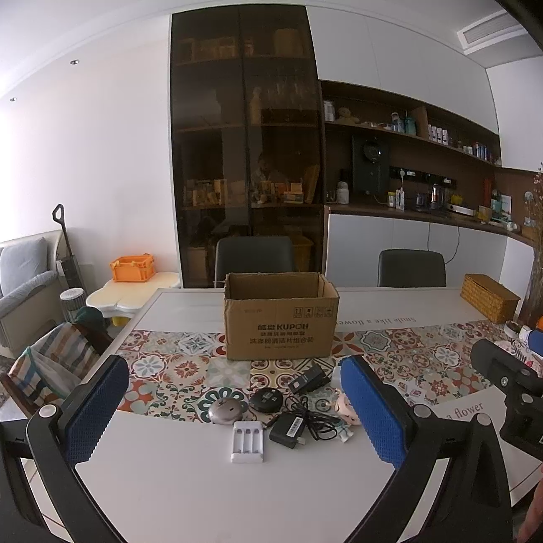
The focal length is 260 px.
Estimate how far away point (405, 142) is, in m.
1.313
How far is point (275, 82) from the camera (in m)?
1.082
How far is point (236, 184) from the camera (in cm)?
135.2
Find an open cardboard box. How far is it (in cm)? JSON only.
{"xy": [280, 322], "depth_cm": 49.8}
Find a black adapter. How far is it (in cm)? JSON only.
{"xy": [289, 430], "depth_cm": 33.6}
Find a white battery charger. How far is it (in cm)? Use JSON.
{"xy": [247, 442], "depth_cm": 34.4}
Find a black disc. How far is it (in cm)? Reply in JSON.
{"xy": [266, 400], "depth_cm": 40.3}
